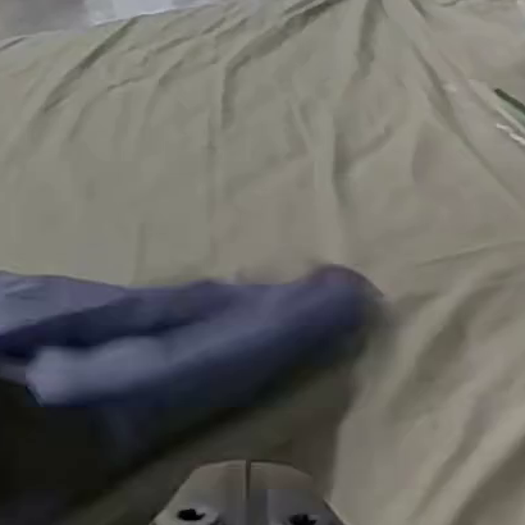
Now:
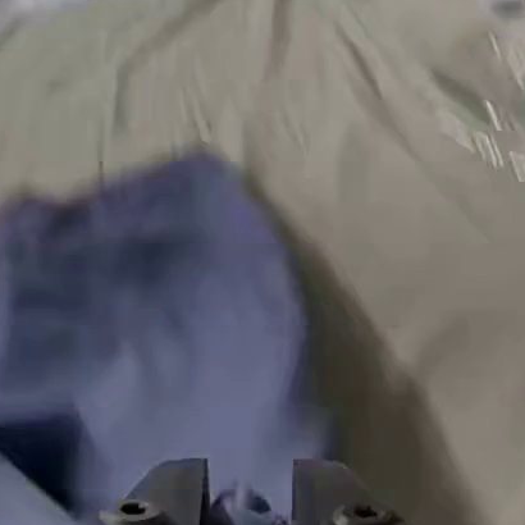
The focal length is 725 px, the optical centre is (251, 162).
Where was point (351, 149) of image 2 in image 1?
[421, 145]
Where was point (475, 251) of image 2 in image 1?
[517, 225]
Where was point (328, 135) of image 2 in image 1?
[402, 134]
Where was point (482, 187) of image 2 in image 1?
out of view
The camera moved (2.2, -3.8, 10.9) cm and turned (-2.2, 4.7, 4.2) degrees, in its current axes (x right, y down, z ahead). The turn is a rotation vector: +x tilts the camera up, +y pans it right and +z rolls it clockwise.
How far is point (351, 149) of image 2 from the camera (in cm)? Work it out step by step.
Same point in image 1: (421, 145)
Lens distortion: small
Without the rotation = (421, 145) rotated by (2.2, -4.7, -4.2) degrees = (357, 108)
Shift in y = 108 − 149 = -41 px
Pixels from centre = 108 − 162 = -54 px
Depth = (focal length × move down − pixels from centre × move ahead) / shift = (725 × (-3.8) − (-54) × 10.9) / (-41) = (-2755 − (-588.6)) / (-41) = -2166.4 / (-41) = 52.8 cm
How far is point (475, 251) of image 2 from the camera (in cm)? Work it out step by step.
Same point in image 1: (517, 225)
Lens distortion: too large to triangulate
Depth ≈ 40.5 cm
